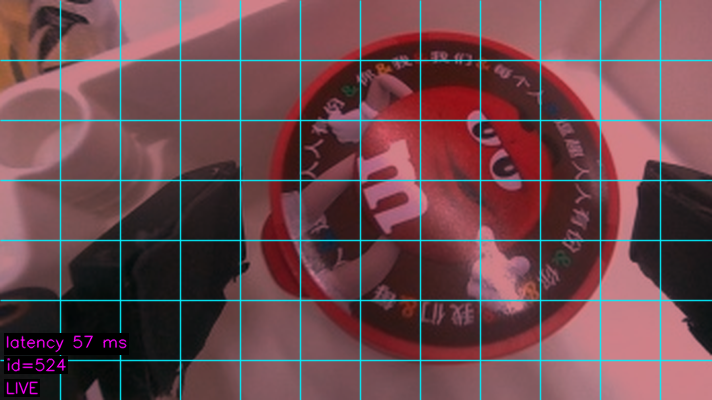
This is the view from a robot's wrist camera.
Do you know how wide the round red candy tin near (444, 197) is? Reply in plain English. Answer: It's about 0.06 meters across.
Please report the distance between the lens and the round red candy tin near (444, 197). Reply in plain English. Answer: Roughly 0.08 meters from the viewpoint.
